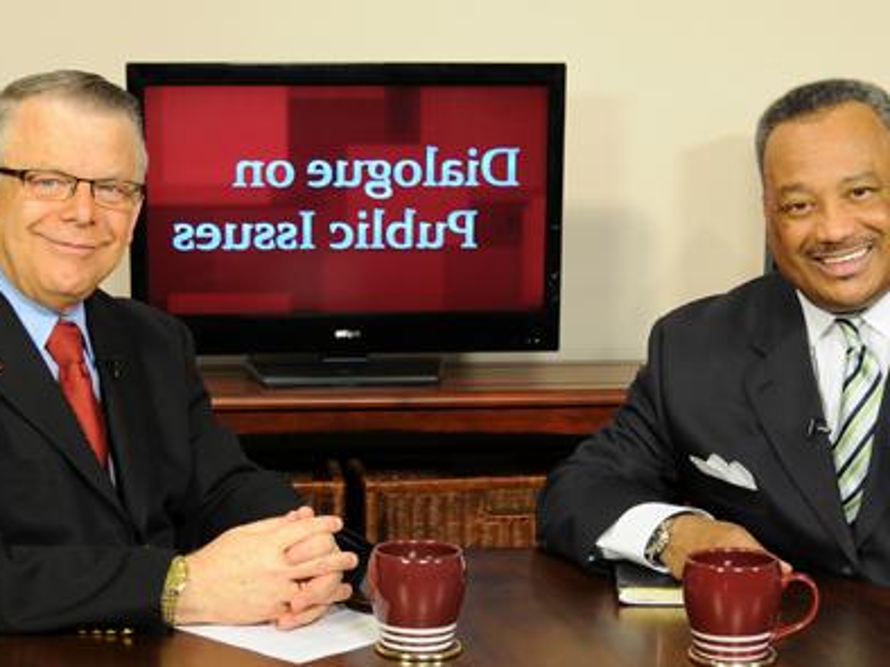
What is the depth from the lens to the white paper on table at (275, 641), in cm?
210.4
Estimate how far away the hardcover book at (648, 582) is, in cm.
229.7
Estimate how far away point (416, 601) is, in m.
2.010
